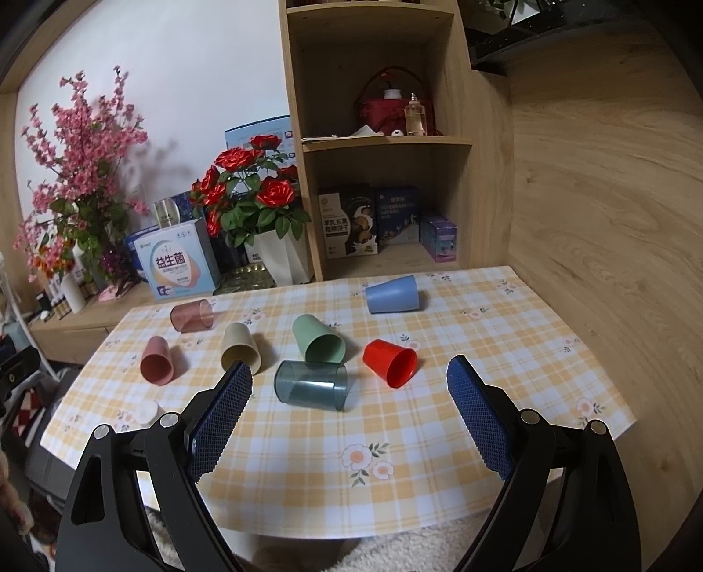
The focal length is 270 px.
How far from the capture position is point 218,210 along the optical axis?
590 millimetres

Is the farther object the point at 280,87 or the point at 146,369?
the point at 280,87

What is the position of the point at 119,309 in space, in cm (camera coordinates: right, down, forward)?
(-91.5, 6.9, 81.0)

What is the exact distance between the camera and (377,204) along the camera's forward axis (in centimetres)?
88.7

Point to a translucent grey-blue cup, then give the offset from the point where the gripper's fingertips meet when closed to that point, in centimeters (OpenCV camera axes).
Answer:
[311, 385], offset (-4.9, 8.9, 22.1)

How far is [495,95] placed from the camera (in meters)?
0.468

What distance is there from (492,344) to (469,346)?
0.046 m

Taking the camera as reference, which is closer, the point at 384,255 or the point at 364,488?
the point at 364,488

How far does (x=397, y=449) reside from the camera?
304 millimetres

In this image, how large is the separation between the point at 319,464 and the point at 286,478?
4.6 cm

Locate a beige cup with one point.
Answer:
(240, 348)

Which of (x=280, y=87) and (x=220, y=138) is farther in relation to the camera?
(x=220, y=138)

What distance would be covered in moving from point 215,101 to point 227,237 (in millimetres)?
619

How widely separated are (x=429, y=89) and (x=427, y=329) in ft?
2.520

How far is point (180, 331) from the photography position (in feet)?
1.875

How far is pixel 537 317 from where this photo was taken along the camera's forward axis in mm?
484

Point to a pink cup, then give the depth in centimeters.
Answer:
(157, 361), 45.6 centimeters

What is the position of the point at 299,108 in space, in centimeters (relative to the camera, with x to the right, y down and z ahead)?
(-11.0, -42.9, 52.5)

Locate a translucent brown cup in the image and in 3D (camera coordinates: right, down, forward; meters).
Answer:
(192, 315), at (-0.353, 0.052, 0.551)

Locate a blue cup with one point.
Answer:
(392, 294)

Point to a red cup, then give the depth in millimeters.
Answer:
(390, 362), 371 millimeters

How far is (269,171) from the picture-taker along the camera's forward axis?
2.209ft

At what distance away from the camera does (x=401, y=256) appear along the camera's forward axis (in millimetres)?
875
